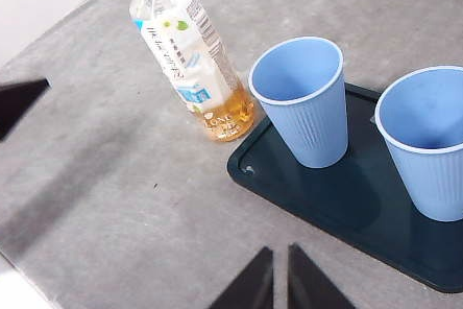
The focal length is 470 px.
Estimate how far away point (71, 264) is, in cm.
48.5
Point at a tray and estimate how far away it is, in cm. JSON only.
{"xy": [395, 203], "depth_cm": 41.0}
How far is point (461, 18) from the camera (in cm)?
53.5
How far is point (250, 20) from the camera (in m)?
0.66
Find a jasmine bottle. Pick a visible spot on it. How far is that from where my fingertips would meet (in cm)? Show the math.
Where the fingertips would meet: at (282, 261), depth ≈ 12.3 cm
Jasmine bottle: at (187, 46), depth ≈ 44.1 cm
Ahead = object depth - fingertip depth = 44.1 - 12.3 = 31.8 cm
Right of the fingertips ≈ -8.7 cm
Down from the fingertips ≈ -12.6 cm
Straight-line distance = √(ahead² + right² + down²) = √(31.8² + (-8.7)² + (-12.6)²) = 35.3 cm
